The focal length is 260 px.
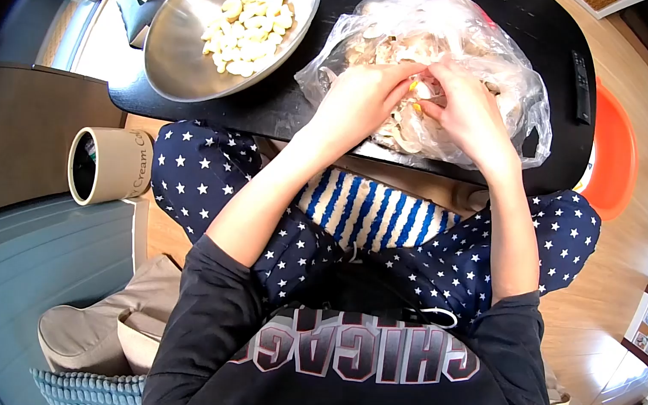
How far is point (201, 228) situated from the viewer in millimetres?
320

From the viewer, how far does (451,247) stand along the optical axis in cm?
41.9

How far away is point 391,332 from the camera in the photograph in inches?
9.14

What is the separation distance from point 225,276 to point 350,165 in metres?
0.545

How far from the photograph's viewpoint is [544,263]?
0.868 feet

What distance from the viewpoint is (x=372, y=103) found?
22.4cm

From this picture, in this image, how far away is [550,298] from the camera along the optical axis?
0.688 metres

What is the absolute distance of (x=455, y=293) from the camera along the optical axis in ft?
1.168

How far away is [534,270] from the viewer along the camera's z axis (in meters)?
0.228

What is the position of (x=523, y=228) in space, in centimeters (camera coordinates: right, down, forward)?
(20.1, 2.3, 21.0)

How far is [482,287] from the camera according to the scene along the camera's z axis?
0.333 meters

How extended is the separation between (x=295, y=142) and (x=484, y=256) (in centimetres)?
30.3

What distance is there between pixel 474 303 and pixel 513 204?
20.7 centimetres

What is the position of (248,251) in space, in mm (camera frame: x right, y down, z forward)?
(-87, 53, 285)

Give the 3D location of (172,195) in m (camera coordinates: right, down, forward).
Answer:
(-0.196, -0.013, 0.299)

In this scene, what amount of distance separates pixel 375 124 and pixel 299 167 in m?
0.084

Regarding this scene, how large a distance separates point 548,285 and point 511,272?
0.401 feet

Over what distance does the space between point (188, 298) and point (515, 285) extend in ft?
1.221
